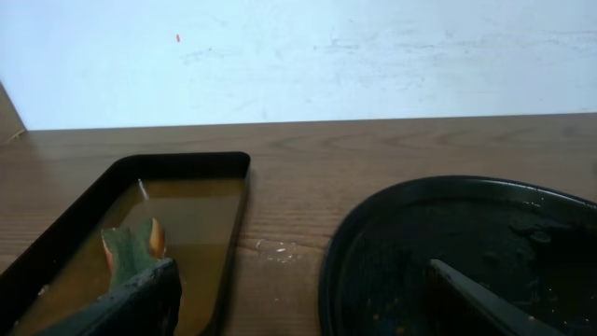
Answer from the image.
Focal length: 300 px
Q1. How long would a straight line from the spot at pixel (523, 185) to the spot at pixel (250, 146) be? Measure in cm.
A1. Roughly 40.2 cm.

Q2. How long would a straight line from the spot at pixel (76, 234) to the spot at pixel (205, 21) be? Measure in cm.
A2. Roughly 38.8 cm.

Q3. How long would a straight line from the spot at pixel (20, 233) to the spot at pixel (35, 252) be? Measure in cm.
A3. Roughly 11.3 cm.

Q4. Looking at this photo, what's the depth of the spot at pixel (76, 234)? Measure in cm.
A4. Approximately 32.7 cm.

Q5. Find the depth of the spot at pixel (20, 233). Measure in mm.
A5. It's about 354 mm away.

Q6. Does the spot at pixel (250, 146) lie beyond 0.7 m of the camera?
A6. Nope

